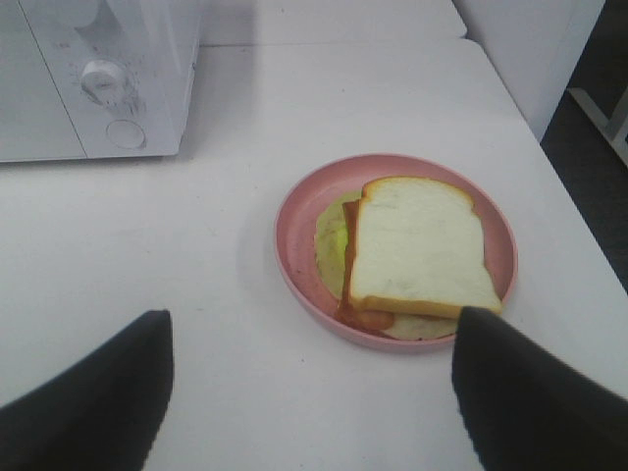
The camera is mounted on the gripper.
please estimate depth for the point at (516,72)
Roughly 607 mm
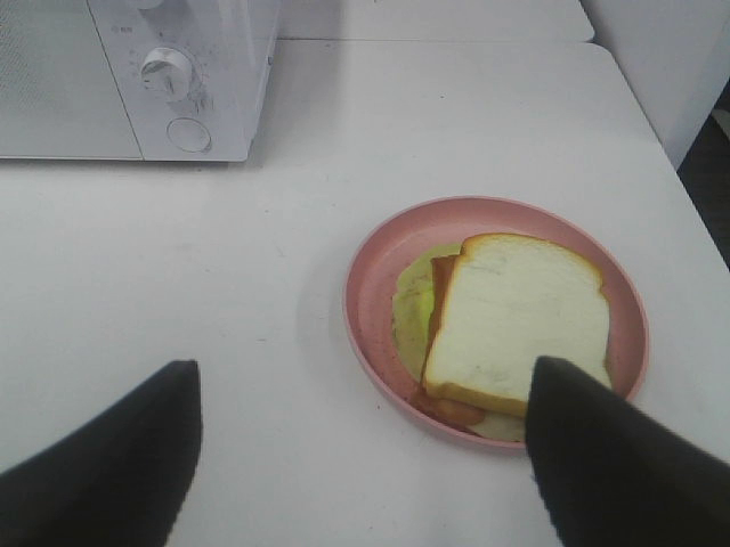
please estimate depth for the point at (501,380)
Roughly 334 mm
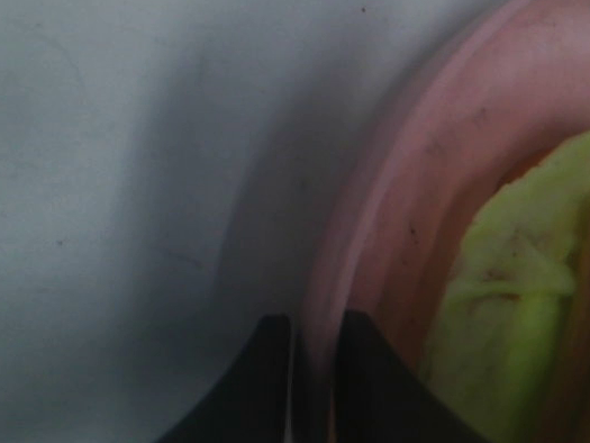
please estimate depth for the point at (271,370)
Roughly 92 mm
